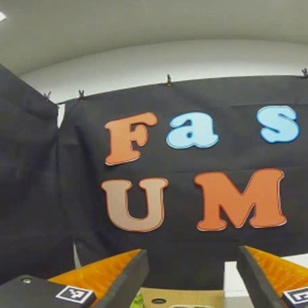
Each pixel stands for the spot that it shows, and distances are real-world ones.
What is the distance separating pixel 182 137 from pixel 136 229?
55.9cm

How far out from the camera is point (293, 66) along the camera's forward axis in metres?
1.617

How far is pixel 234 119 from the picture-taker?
104.6 centimetres

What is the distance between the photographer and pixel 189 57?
1.851 m

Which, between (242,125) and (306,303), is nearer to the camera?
(306,303)

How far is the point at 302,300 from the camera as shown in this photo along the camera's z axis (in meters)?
0.057

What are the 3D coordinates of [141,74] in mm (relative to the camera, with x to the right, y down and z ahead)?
(-129, -822, 1860)

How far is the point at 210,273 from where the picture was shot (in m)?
0.845

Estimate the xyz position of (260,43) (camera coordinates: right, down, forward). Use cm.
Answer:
(103.1, -132.1, 177.9)

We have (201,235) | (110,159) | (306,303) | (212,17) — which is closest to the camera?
(306,303)

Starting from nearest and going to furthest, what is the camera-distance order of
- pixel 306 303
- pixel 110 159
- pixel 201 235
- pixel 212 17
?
pixel 306 303
pixel 201 235
pixel 110 159
pixel 212 17

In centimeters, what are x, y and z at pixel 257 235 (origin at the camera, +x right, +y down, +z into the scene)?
(44.9, 41.1, 81.7)

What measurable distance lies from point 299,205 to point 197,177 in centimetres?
51.3

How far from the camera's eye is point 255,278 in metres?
0.098

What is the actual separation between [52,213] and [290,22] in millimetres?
2710

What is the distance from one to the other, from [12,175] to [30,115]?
46.1cm

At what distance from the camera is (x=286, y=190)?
2.785ft

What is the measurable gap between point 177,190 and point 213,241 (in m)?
0.313

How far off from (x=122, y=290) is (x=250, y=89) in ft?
4.017

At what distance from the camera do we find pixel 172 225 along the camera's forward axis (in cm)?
94.2

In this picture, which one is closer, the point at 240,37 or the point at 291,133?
the point at 291,133

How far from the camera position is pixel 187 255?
2.916 feet

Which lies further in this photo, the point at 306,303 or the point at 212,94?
the point at 212,94
